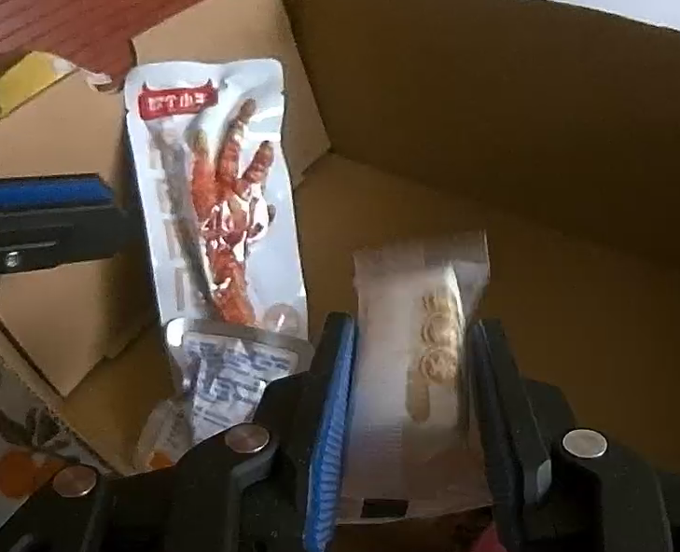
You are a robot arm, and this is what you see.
In terms of distance to the camera, between the point at <61, 479> and the point at <468, 165> the larger belongs to the point at <468, 165>.
As the crow flies, the point at <207, 407> to the point at <468, 165> is 18.5 cm.
The distance of the point at <168, 311> from the point at <679, 62> is about 23.4 cm.
